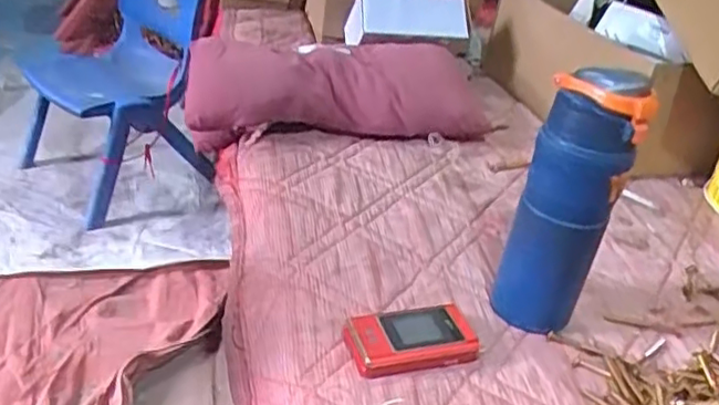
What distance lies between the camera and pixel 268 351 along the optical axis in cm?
55.4

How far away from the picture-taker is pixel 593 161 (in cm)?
51.2

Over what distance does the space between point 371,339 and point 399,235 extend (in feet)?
0.58

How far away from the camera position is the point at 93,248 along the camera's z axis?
1252 millimetres

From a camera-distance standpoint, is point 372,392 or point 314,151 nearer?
point 372,392

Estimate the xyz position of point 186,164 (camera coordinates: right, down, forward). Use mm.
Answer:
(-372, -82, 1432)

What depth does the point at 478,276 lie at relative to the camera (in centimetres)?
64.8

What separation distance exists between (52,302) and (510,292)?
0.91m

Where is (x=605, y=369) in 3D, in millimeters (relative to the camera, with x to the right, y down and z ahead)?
(205, 138, 555)

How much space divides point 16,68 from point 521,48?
1181mm

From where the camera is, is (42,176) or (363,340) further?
(42,176)

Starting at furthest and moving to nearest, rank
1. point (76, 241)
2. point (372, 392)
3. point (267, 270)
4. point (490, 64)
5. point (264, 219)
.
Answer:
point (76, 241) > point (490, 64) > point (264, 219) > point (267, 270) > point (372, 392)

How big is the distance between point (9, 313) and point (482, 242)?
0.83 metres

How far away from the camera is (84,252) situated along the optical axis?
4.092 feet

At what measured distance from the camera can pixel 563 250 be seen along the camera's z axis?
1.815 feet

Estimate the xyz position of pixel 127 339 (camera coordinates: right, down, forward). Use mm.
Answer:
(-382, 225, 1099)

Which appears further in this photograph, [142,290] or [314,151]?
[142,290]

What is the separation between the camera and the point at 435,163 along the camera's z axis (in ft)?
2.72

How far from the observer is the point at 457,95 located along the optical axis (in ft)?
3.12

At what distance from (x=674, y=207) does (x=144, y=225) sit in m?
0.99

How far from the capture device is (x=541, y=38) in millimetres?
1051

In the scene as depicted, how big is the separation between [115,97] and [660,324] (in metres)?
0.98

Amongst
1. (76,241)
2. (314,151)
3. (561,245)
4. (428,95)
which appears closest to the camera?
(561,245)
